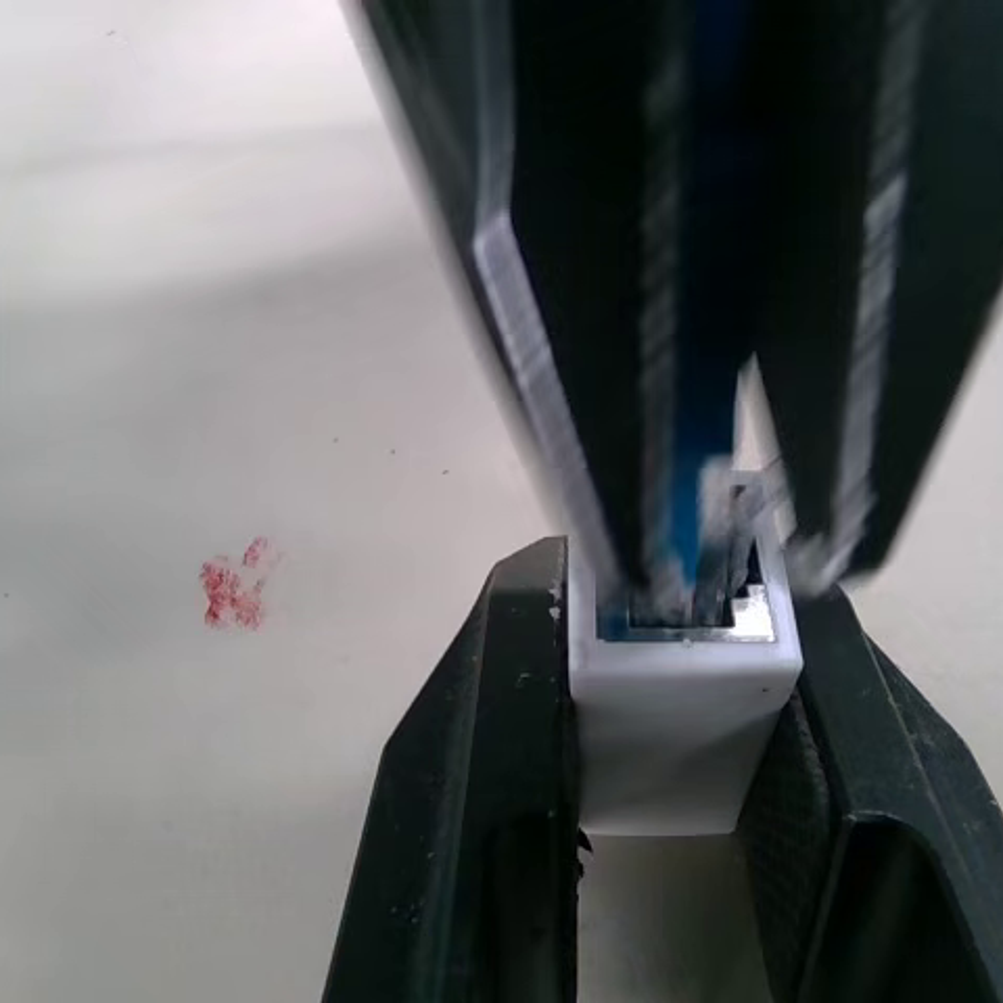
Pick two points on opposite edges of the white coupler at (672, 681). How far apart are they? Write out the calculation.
Actual size ≈ 1.8 cm
Endpoints: (571, 692), (800, 669)
Size in pixels = √((800 − 571)² + (692 − 669)²) = 230 px
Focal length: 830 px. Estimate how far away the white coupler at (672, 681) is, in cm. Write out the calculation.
Depth = focal length × actual size / size in pixels = 830 × 1.8 / 230 = 6.5 cm
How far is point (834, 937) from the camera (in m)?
0.064
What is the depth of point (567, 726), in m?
0.066
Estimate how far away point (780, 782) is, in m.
0.069
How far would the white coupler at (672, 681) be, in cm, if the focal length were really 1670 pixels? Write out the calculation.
Depth = focal length × actual size / size in pixels = 1670 × 1.8 / 230 = 13.1 cm
